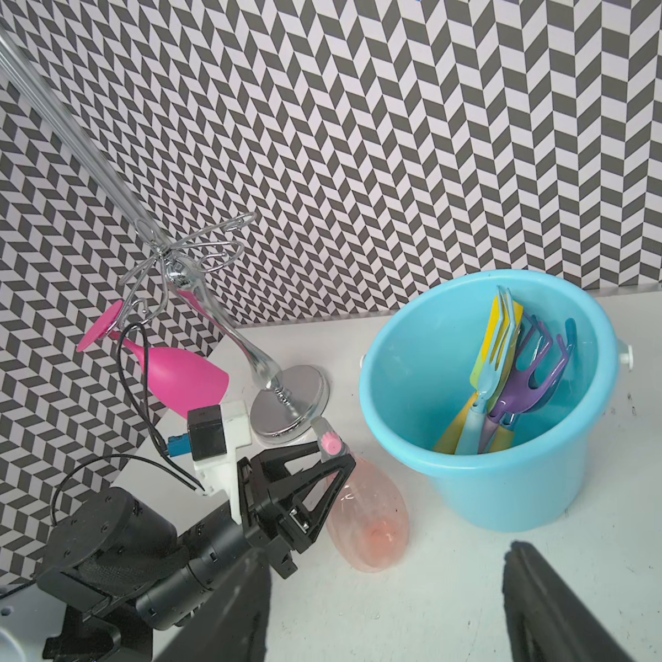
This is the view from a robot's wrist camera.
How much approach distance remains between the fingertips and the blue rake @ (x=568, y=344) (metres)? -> 0.250
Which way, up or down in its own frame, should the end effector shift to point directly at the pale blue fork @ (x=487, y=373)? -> down
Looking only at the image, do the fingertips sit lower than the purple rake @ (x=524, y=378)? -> Yes
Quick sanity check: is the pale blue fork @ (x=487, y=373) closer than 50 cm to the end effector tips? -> Yes
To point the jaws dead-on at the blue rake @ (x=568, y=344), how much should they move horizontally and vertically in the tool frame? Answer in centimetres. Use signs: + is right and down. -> +18.5, +6.5
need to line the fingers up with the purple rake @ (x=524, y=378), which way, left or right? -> right
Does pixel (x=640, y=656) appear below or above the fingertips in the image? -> Below
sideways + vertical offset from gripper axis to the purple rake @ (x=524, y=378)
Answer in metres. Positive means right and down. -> +0.153, +0.103
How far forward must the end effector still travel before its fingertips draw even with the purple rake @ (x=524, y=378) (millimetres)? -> 255
